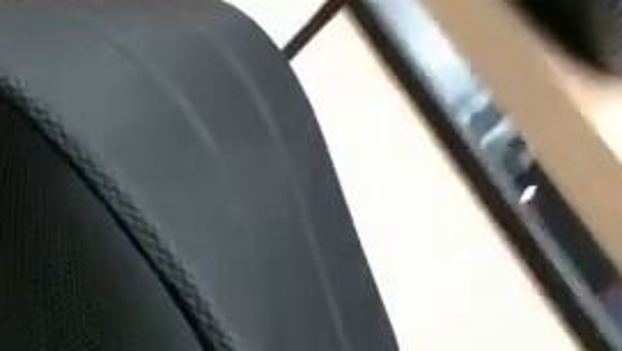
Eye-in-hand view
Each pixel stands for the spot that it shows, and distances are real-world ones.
How distant is pixel column 221, row 161 from pixel column 198, row 203?
~17 millimetres

How distant is pixel column 145, row 166 from pixel column 1, row 283?
~59 millimetres

How distant is pixel column 92, row 168 from pixel column 106, row 104?
~14 millimetres

